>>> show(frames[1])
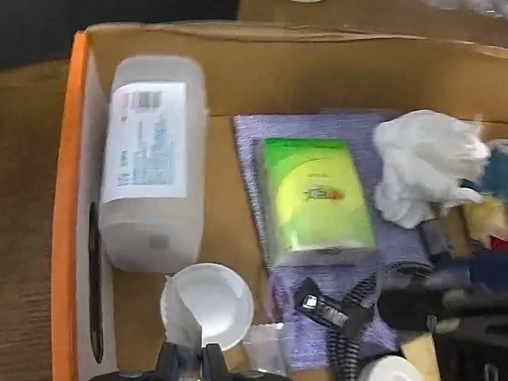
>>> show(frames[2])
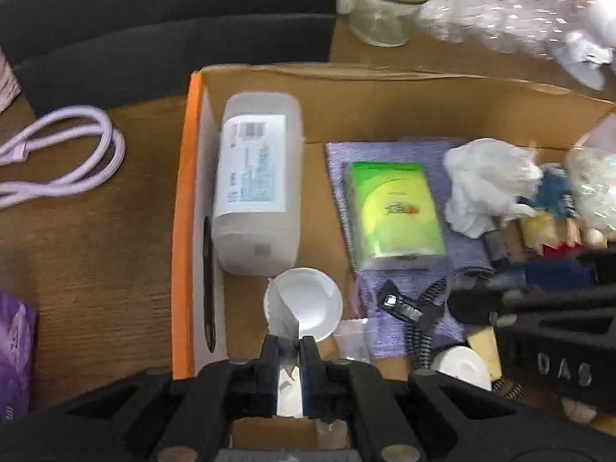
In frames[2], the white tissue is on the right.
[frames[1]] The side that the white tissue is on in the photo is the right.
